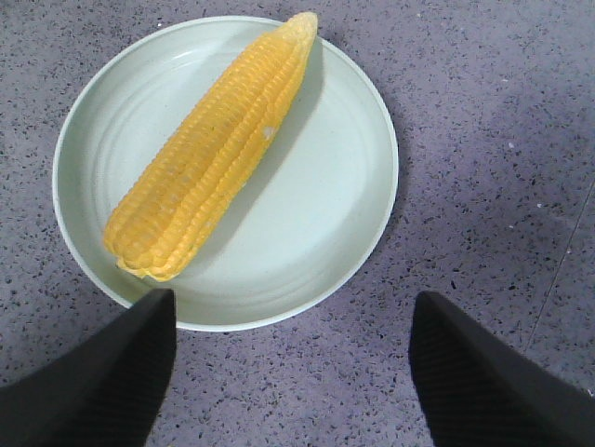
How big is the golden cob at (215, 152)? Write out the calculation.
True size: about 17.9 cm
Edge pixels: (126, 269), (316, 21)
Size in the image = sqrt((316 - 126)^2 + (269 - 21)^2) = 312 px
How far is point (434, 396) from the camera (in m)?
0.10
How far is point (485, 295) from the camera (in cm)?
26.5
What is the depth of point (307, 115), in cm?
29.5
